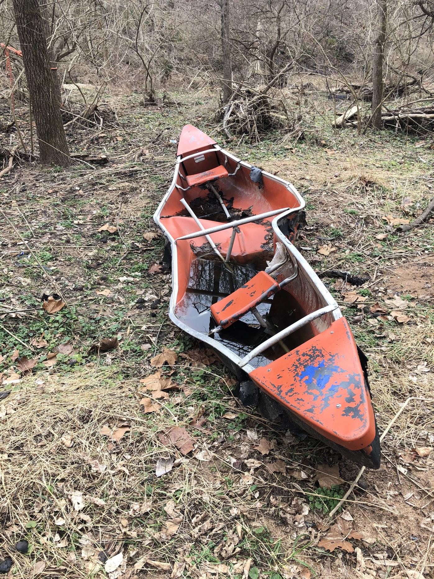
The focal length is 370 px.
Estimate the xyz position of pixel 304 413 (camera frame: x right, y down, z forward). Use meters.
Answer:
(0.52, 0.73, 2.15)

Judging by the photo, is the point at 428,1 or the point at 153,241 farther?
the point at 428,1

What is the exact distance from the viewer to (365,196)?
227 inches

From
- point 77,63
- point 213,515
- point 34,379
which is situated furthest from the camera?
point 77,63

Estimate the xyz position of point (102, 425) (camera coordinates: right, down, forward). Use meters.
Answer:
(-0.89, 1.05, 2.83)

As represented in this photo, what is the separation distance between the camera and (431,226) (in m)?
4.86

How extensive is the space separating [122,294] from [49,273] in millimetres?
966

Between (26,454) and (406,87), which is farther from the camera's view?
(406,87)

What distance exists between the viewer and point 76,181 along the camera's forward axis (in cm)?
675

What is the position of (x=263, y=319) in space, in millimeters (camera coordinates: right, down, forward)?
(456, 293, 3559)

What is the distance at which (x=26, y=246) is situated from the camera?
16.2ft

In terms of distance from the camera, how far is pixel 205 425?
9.33 ft

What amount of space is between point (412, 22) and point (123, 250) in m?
10.4

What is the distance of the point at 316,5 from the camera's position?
590 inches

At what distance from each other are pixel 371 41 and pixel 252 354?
8824 millimetres

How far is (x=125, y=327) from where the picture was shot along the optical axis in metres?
3.78

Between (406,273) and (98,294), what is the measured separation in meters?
3.52

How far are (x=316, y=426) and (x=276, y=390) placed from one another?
0.34m

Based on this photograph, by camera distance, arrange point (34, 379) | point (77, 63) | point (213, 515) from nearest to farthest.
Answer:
point (213, 515), point (34, 379), point (77, 63)

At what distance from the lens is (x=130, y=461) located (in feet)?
8.57

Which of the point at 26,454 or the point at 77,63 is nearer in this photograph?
the point at 26,454

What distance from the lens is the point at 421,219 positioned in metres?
4.97

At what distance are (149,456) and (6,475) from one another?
95 cm
